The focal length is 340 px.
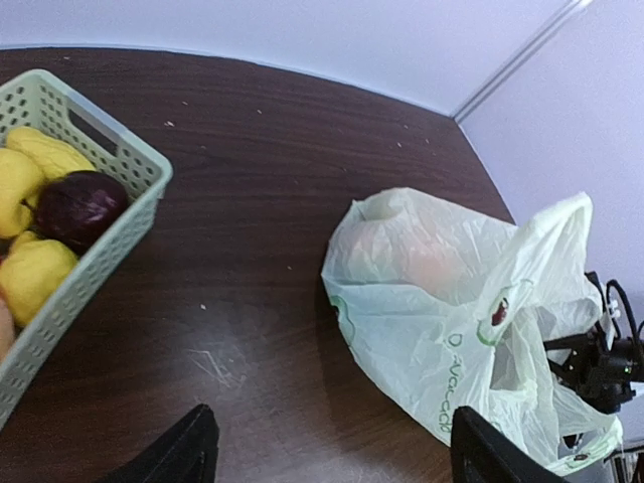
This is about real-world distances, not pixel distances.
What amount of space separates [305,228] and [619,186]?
708 millimetres

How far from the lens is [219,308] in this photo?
30.2 centimetres

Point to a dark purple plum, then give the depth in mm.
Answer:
(82, 206), 207 mm

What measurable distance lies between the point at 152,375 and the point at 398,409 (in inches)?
10.14

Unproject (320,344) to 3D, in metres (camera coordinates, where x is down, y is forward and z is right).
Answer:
(0.095, 0.338, -0.010)

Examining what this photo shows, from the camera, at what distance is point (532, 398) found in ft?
1.084

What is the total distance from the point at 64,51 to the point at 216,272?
414mm

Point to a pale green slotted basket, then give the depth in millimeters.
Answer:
[122, 226], 209 millimeters

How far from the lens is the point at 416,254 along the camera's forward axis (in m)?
0.335

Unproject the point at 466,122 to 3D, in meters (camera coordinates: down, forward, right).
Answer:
(-0.378, 0.887, 0.397)

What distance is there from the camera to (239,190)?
377 mm

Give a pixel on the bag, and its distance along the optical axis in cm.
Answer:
(453,313), 25.3 cm

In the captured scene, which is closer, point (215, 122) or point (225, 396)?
point (225, 396)

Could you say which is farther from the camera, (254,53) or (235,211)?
(254,53)

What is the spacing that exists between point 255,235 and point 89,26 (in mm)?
429

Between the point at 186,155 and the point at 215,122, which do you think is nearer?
the point at 186,155

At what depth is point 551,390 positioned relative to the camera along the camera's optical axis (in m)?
0.327

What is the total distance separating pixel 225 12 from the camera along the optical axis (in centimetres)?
42.9

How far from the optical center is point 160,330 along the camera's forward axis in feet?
0.868

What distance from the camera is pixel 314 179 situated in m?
0.445
